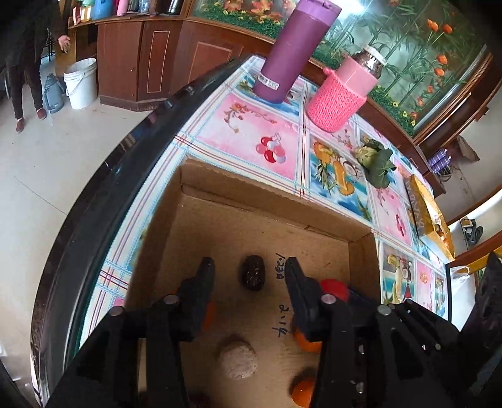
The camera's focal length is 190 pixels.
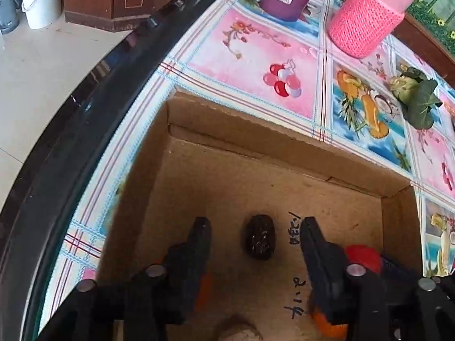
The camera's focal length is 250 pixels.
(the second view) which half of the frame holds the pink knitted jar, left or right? right
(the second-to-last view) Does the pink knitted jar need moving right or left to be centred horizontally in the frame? left
